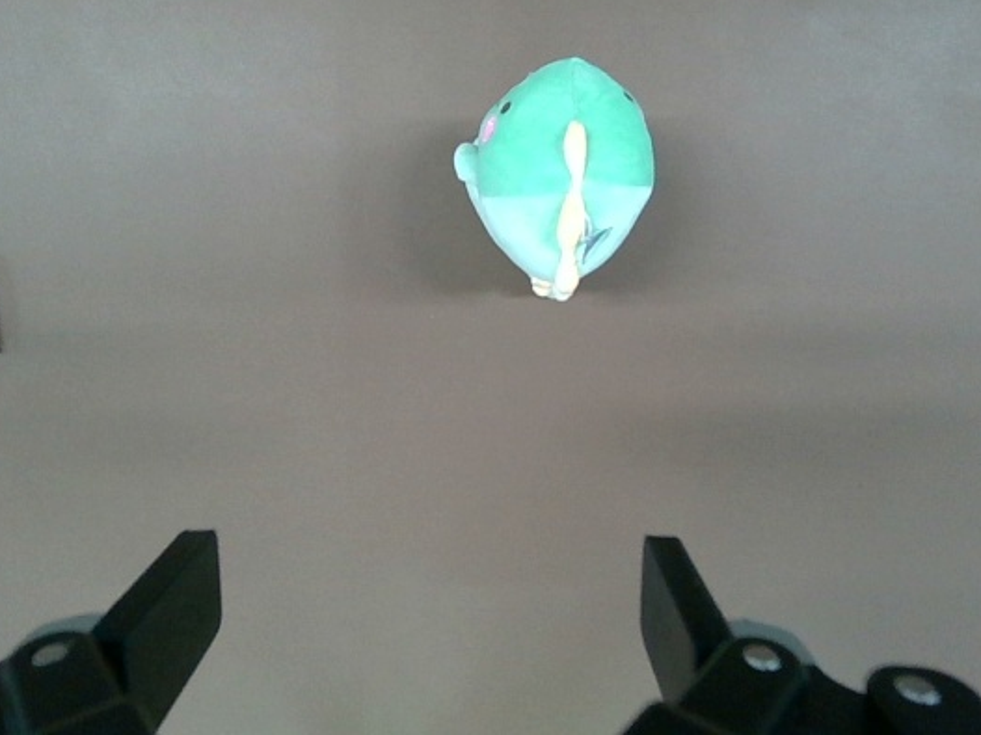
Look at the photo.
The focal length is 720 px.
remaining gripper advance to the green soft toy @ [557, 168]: 23.3 centimeters.
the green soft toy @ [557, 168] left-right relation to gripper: Right.
